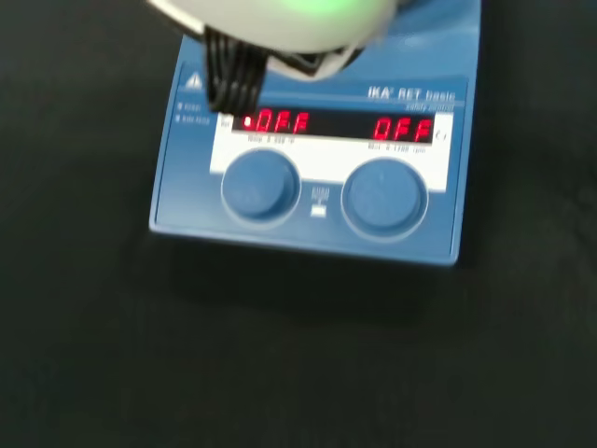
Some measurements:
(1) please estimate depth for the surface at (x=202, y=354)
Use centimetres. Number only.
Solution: 28.8
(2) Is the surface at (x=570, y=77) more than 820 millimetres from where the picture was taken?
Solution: No.
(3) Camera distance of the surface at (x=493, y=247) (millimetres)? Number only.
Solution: 299
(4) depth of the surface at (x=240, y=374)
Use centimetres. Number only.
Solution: 28.1
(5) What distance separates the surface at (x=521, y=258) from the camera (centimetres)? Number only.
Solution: 29.4
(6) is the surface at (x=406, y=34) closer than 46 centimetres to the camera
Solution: Yes.
